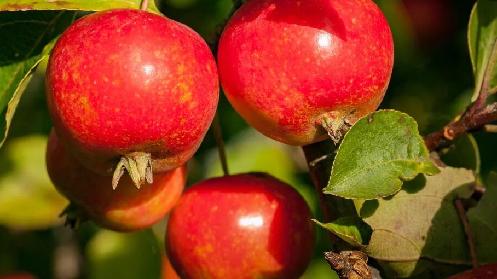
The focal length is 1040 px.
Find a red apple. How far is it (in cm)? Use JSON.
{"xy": [131, 92], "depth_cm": 24.3}
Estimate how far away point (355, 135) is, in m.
0.245
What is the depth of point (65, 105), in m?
0.250
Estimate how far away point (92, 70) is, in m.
0.246
